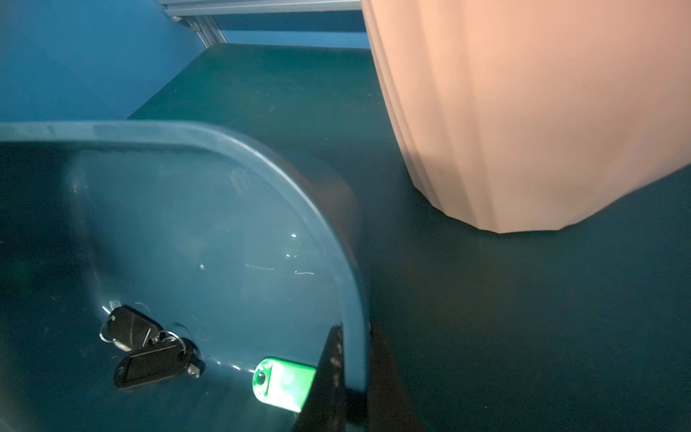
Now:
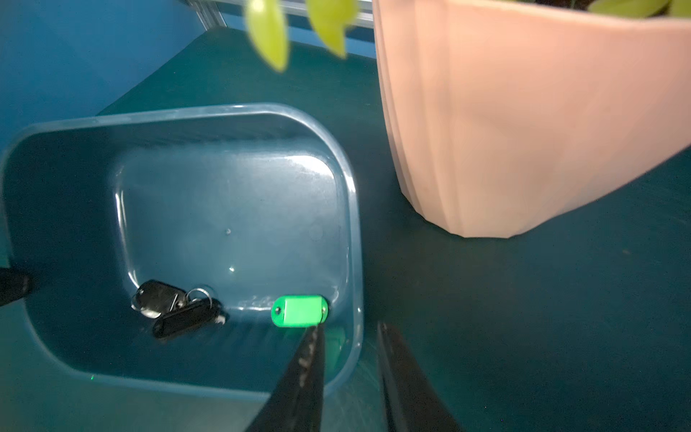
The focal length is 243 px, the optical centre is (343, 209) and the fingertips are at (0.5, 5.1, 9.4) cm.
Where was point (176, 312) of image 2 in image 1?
[147, 351]
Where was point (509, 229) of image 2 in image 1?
[559, 220]
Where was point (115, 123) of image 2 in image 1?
[63, 130]
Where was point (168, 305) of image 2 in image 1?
[141, 340]
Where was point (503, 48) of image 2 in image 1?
out of view
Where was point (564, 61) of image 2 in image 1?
out of view
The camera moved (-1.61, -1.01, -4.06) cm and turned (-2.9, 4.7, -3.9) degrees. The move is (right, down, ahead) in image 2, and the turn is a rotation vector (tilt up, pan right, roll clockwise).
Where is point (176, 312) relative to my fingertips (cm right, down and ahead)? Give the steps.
Match in image 1: (147, 351)
Lens distortion: small
With the camera's turn undone = (147, 351) rotated by (2.9, -4.7, 3.9) degrees = (108, 330)
Disparity in x = 108 - 176 = -68 px
Pixels from centre = 108 - 343 = -235 px
Depth = (focal length * move right - pixels from centre * move ahead) / disparity = (243 * (-1.61) - (-235) * (-4.06)) / (-68) = (-391.23 - 954.1) / (-68) = -1345.33 / (-68) = 19.8 cm
Right of the camera ≈ -13.7 cm
Down from the camera ≈ 7.9 cm
From the fingertips = (right, down, depth) - fingertips = (-13.7, 7.9, 19.8) - (0.5, 5.1, 9.4) = (-14.2, 2.8, 10.4) cm
Between the fingers? no
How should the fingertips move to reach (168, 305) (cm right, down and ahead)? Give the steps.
Match in image 1: (141, 340)
Lens distortion: small
With the camera's turn undone = (141, 340) rotated by (2.9, -4.7, 3.9) degrees = (102, 319)
Disparity in x = 102 - 168 = -66 px
Pixels from centre = 102 - 343 = -241 px
Depth = (focal length * move right - pixels from centre * move ahead) / disparity = (243 * (-1.61) - (-241) * (-4.06)) / (-66) = (-391.23 - 978.46) / (-66) = -1369.69 / (-66) = 20.8 cm
Right of the camera ≈ -15.0 cm
Down from the camera ≈ 7.8 cm
From the fingertips = (right, down, depth) - fingertips = (-15.0, 7.8, 20.8) - (0.5, 5.1, 9.4) = (-15.5, 2.7, 11.4) cm
Between the fingers? no
